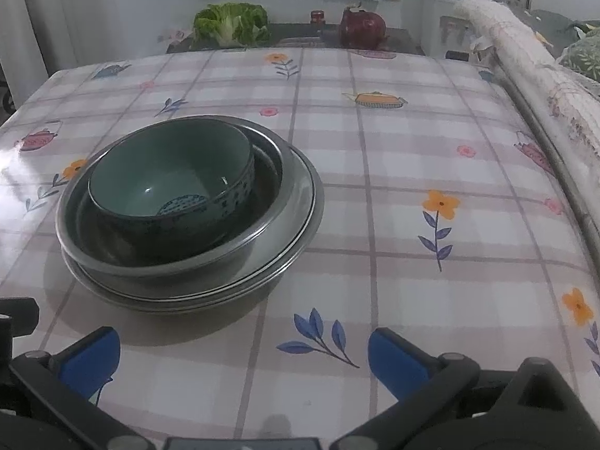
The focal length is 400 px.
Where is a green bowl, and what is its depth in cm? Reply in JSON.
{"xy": [171, 186], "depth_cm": 32.5}
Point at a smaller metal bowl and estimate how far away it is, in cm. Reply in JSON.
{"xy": [90, 240], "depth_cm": 26.1}
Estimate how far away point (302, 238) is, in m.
0.262
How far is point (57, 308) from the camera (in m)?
0.280
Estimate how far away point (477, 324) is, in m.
0.244
